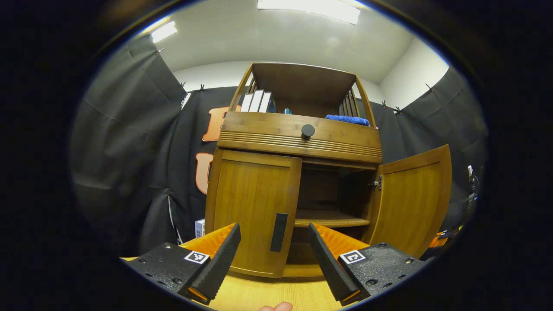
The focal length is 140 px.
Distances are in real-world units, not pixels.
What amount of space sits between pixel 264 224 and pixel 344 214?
398 mm

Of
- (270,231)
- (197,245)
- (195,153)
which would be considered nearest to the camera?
(197,245)

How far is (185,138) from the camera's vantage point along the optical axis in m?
0.912

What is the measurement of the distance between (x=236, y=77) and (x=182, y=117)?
3.576 feet

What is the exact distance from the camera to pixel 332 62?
1.424m

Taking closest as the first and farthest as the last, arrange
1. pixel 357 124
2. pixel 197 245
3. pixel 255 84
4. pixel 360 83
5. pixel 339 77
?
pixel 197 245, pixel 357 124, pixel 360 83, pixel 339 77, pixel 255 84

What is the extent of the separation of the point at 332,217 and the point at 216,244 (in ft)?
1.682

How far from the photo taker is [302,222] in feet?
1.297

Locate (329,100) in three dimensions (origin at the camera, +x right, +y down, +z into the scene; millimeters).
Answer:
(367, -437, 810)

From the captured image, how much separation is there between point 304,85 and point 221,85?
134.6 centimetres

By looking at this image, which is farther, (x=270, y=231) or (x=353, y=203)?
(x=353, y=203)

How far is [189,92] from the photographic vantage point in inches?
41.21

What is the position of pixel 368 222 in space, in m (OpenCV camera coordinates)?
(0.323, 0.255, 0.348)

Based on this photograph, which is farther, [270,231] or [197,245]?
[270,231]

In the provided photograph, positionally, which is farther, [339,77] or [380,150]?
[339,77]

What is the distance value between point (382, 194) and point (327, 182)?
38.6 cm

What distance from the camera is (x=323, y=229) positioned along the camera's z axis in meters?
0.125

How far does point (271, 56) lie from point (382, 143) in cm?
195.3

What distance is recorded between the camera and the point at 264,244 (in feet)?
1.144

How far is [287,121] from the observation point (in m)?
0.438

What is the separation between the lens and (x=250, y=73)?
0.584 meters

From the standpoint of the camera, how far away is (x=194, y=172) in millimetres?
867

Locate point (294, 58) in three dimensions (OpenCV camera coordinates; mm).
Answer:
(285, -1657, 1529)
